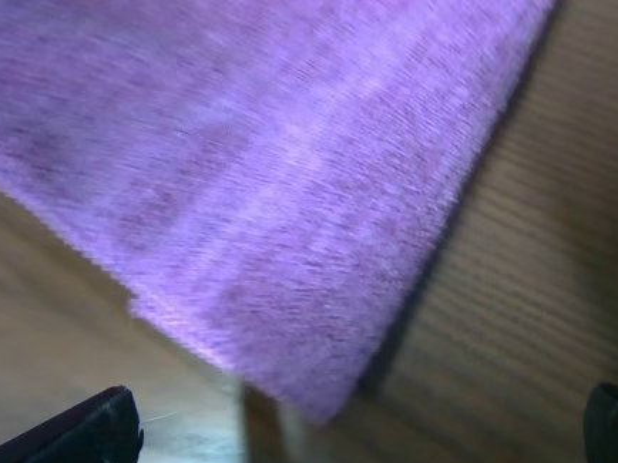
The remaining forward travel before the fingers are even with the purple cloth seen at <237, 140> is seven centimetres.
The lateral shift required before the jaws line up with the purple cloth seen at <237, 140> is four centimetres to the left.
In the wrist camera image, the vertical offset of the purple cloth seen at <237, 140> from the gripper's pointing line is four centimetres up.
